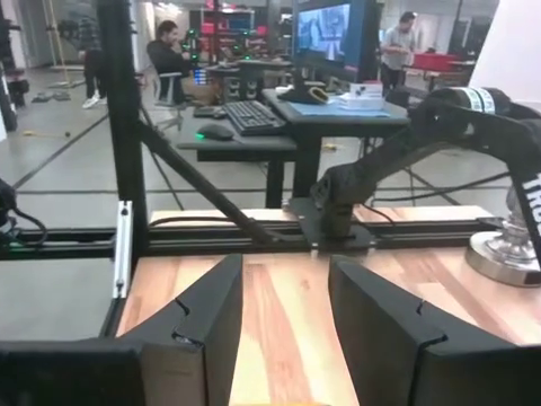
Tell me the distance from the viewpoint to the spot at (167, 81). Answer in inches. Leave out the unit. 140.9
Is the spot at (129, 51) more in the foreground than the spot at (367, 294)? no
is the spot at (221, 227) nearer to camera compared to the spot at (70, 164) yes
Could you estimate how far the spot at (20, 285) is from the camera? Answer in inches. Leave out the unit. 70.6
Looking at this photo, what's the depth of the spot at (489, 107)? Answer in inches. Leave out the unit. 14.6
